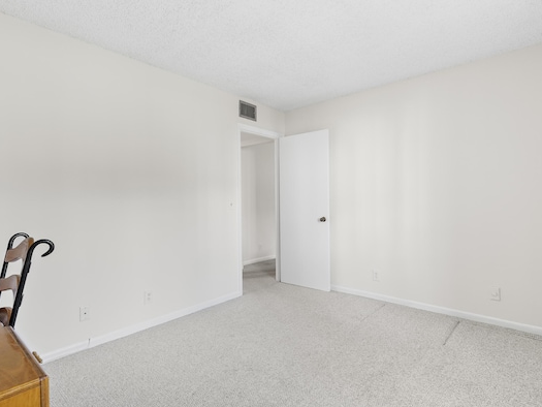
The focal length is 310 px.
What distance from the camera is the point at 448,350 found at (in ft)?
7.68

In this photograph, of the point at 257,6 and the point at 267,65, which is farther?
the point at 267,65

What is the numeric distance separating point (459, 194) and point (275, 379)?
2.38 metres

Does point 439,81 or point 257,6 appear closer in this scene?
point 257,6

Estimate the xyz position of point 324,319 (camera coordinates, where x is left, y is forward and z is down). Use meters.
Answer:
(-0.52, 3.00, 1.12)

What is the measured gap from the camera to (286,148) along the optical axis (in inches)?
171

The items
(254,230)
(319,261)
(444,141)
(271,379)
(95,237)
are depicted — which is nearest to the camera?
(271,379)

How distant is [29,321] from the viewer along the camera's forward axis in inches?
87.2

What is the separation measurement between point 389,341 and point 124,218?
8.03ft

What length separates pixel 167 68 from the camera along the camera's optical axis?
119 inches

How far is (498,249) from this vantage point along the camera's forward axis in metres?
2.77

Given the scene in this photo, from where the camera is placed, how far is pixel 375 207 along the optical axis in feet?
11.8

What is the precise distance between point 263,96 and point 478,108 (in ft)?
7.48

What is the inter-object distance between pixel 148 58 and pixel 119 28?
1.55 ft

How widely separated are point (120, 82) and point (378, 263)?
3.20 meters

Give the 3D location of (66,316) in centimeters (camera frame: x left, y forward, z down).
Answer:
(154, 240, 85)

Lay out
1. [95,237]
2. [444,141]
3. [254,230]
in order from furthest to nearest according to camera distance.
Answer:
1. [254,230]
2. [444,141]
3. [95,237]

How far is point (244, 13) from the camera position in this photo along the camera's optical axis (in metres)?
2.15

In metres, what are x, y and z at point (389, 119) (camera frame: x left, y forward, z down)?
(-1.32, 3.46, -0.94)

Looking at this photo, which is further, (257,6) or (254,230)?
(254,230)

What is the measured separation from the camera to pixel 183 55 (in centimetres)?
276

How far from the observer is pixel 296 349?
239cm

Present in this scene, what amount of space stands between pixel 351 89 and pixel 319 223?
1.67 metres
